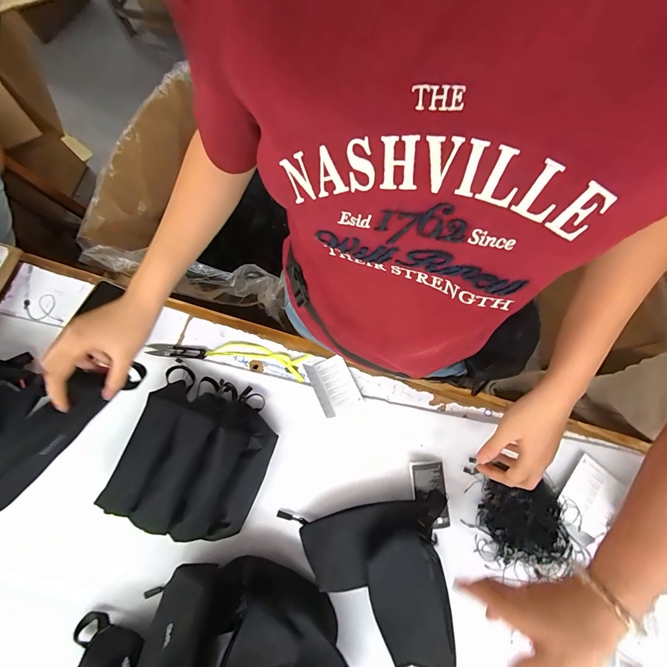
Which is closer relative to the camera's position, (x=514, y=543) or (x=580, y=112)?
(x=580, y=112)

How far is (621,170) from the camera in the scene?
0.515ft

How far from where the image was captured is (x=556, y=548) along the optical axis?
0.46 m

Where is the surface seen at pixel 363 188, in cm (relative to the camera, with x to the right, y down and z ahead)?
(1.8, -9.0, 19.9)

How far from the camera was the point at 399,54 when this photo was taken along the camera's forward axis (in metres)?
0.16

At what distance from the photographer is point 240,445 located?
1.513 ft

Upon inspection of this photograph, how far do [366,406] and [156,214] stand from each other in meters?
1.00

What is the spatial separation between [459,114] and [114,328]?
38.7cm

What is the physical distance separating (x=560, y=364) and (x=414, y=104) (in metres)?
0.31

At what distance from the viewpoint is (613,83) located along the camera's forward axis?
0.458 feet

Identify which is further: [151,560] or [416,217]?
[151,560]

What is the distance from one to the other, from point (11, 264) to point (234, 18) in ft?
2.07

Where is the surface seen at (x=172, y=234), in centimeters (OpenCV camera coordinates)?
(-19.2, -11.9, 38.6)

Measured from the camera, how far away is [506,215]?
18.3cm

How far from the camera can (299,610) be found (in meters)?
0.42

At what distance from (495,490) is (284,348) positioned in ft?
1.29

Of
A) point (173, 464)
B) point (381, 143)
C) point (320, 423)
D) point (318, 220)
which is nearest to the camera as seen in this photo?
point (381, 143)

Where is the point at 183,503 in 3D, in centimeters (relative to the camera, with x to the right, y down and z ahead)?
(-20.2, 22.9, 43.3)

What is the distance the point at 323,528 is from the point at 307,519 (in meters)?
0.03

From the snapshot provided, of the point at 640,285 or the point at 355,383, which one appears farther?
the point at 355,383

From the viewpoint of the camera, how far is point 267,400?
521 mm

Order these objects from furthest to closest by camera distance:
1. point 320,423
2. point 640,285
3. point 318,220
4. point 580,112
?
point 320,423 > point 640,285 > point 318,220 > point 580,112

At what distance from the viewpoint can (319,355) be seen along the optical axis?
21.44 inches
